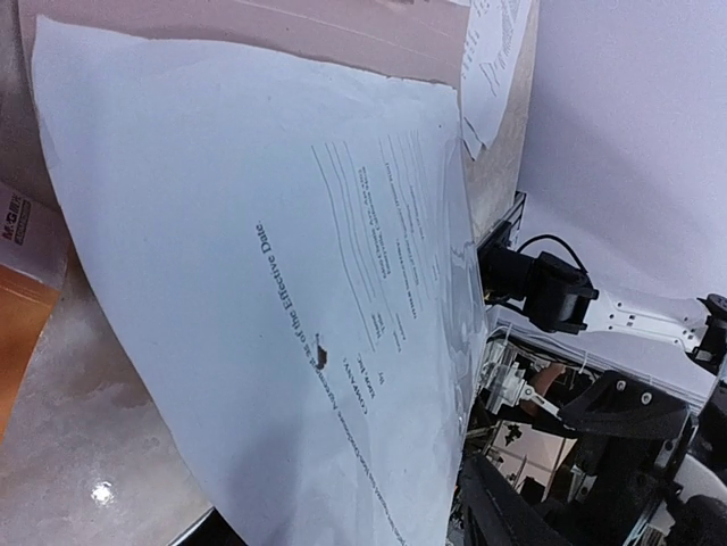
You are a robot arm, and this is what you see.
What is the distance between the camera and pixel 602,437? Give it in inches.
It's about 7.9 in away.

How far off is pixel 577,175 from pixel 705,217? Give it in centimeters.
approx 24.0 cm

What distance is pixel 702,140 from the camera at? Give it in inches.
Approximately 17.3 in.

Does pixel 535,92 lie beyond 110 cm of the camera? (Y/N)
N

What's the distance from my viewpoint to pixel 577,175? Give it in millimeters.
Depth: 596 mm.

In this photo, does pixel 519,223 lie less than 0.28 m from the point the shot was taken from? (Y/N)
N

